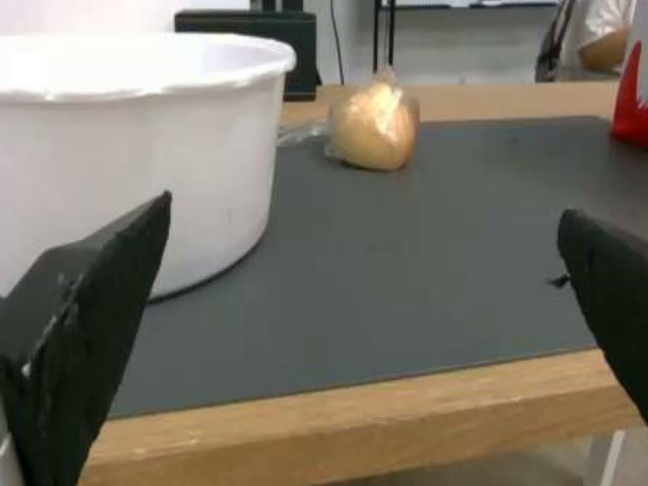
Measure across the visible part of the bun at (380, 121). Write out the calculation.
Physical size ≈ 8.1 cm
Endpoints: (329, 113), (416, 127)
Size in the image = √((416 − 329)² + (127 − 113)²) = 88 px
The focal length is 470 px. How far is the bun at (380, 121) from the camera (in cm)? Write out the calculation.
Depth = focal length × physical size / size in the image = 470 × 8.1 / 88 = 43.3 cm
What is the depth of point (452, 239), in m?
0.328
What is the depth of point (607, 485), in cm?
115.0
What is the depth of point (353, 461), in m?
0.209
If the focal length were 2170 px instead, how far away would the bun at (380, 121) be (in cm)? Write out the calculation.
Depth = focal length × physical size / size in the image = 2170 × 8.1 / 88 = 199.7 cm
